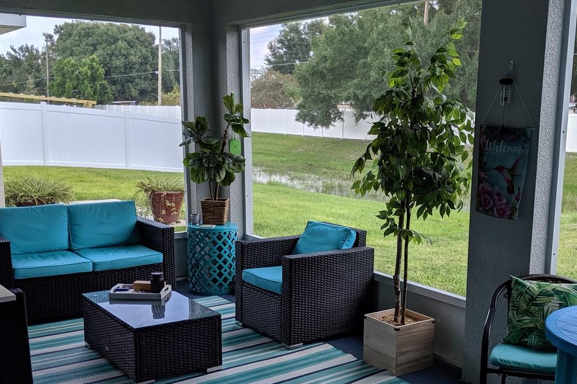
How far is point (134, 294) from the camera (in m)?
4.397
